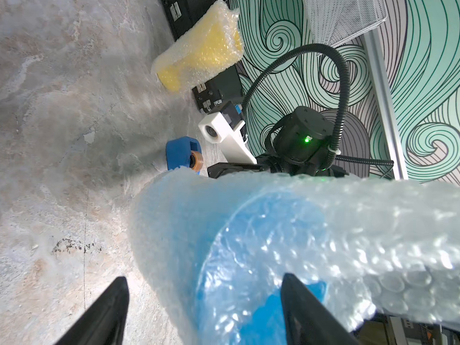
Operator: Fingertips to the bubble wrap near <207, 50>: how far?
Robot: 364 millimeters
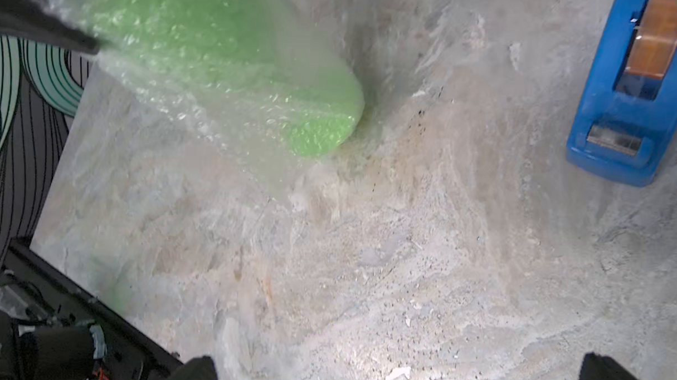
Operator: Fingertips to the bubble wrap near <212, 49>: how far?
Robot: 166 millimeters
